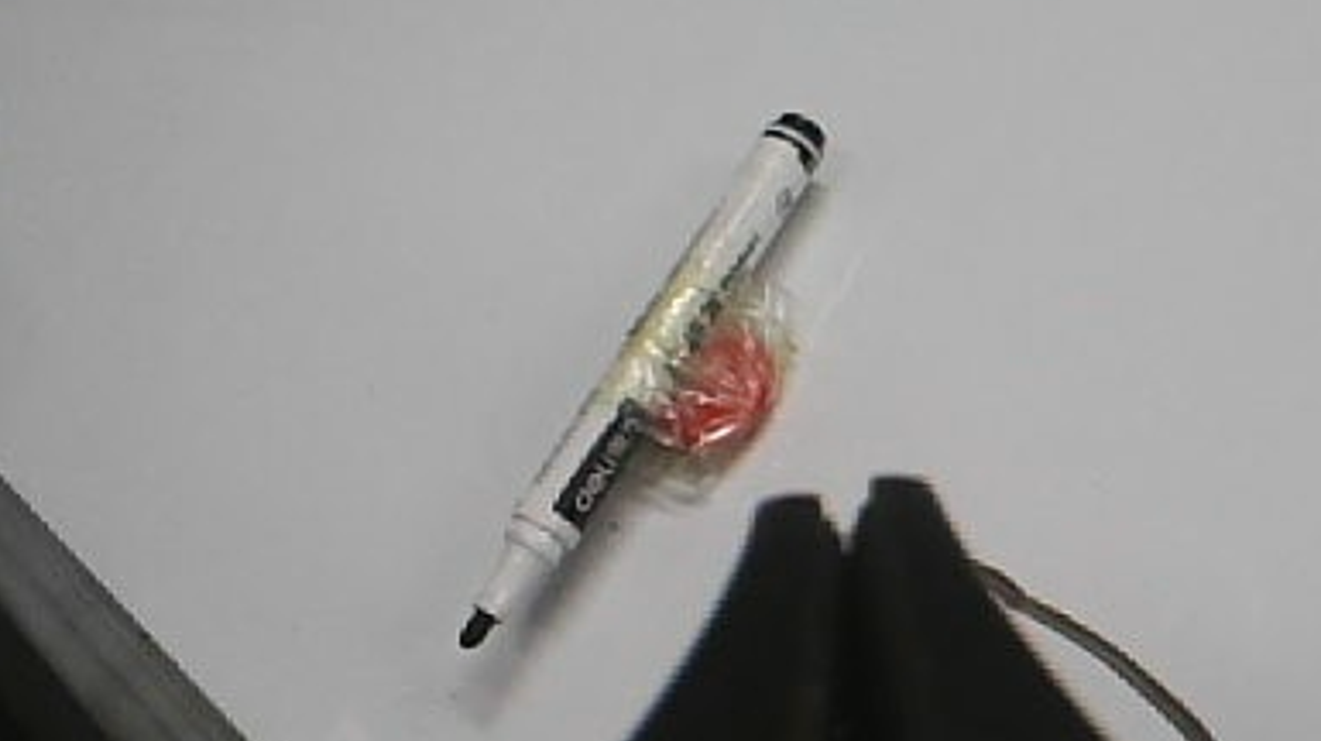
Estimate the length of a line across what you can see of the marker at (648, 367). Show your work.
Physical size: about 13.8 cm
Edge pixels: (467, 648), (808, 121)
Size in the image = sqrt((808 - 467)^2 + (648 - 121)^2) = 628 px
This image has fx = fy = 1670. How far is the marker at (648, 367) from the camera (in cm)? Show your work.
Depth = focal length * physical size / size in the image = 1670 * 13.8 / 628 = 36.7 cm
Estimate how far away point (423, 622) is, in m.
0.372
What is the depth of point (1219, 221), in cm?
36.1
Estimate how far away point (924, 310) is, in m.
0.375
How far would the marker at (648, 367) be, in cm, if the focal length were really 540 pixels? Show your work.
Depth = focal length * physical size / size in the image = 540 * 13.8 / 628 = 11.9 cm
